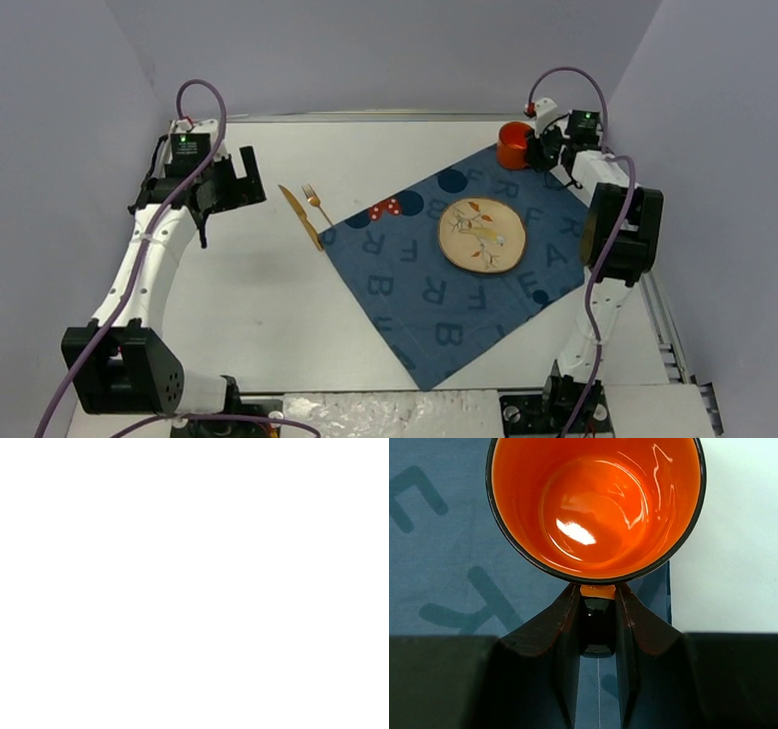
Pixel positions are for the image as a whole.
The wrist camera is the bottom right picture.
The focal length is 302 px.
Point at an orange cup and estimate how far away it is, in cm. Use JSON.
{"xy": [596, 477], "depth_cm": 15.4}
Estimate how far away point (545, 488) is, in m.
0.150
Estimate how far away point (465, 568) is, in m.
0.189
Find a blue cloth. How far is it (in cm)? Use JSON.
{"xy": [417, 554], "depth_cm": 18.6}
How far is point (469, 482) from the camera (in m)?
0.194
